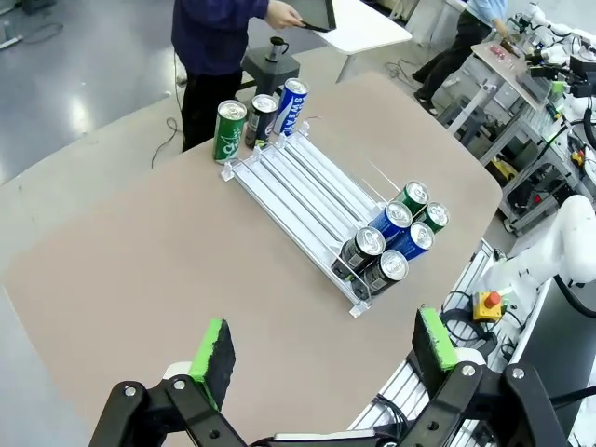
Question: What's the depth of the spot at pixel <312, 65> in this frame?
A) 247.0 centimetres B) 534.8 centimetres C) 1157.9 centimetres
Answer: A)

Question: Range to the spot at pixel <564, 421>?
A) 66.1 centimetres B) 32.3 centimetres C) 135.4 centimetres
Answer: A)

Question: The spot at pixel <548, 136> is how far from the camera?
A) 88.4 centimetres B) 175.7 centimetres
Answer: B)

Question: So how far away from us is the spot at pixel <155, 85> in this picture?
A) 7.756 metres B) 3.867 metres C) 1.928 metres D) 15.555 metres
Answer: C)

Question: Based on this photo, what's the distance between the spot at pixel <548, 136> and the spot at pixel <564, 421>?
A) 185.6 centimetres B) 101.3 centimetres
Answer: A)

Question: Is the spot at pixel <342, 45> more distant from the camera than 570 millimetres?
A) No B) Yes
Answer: B)

